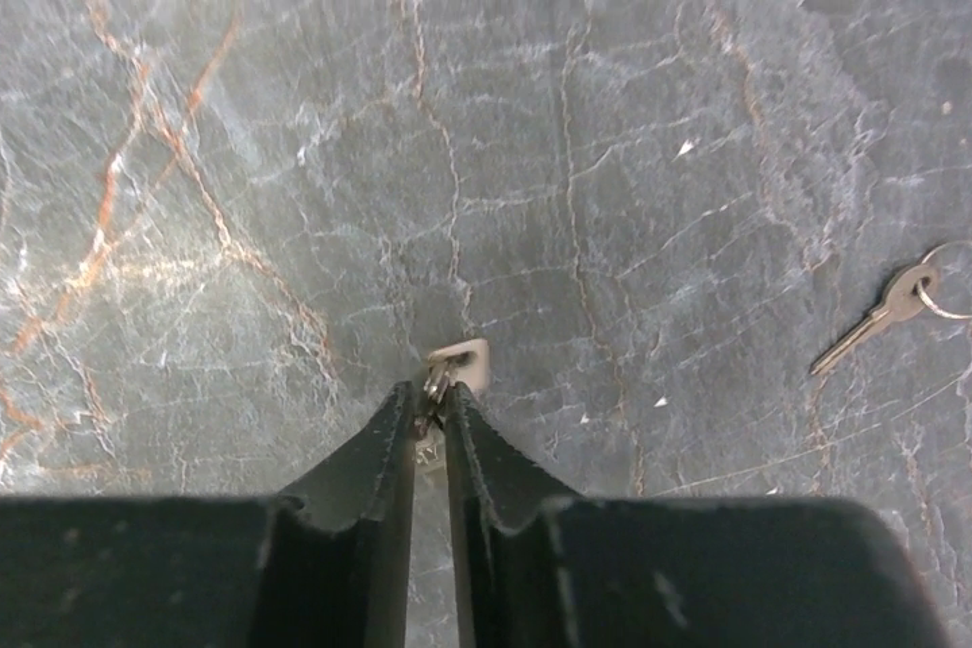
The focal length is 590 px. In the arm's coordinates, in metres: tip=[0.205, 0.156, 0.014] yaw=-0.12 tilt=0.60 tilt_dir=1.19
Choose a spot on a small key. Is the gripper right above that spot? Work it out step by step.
Small key: pixel (902, 304)
Spot straight below the gripper: (424, 378)
Offset right in the picture ≈ 0.142 m
Offset up in the picture ≈ 0.015 m
Picture right, in the arm's axes = (cos(yaw), sin(yaw)) = (cos(-0.12), sin(-0.12)) = (0.993, -0.120)
Picture up, in the arm's axes = (-sin(yaw), cos(yaw)) = (0.120, 0.993)
Move = offset right * picture right + offset up * picture up = 0.142 * (0.993, -0.120) + 0.015 * (0.120, 0.993) = (0.143, -0.002) m
Target = tip + move = (0.205, 0.156) + (0.143, -0.002) = (0.348, 0.154) m
Distance to move = sqrt(0.143^2 + (-0.002)^2) = 0.143 m
Lined up (within 0.02 m)? 0.143 >= 0.02, so no
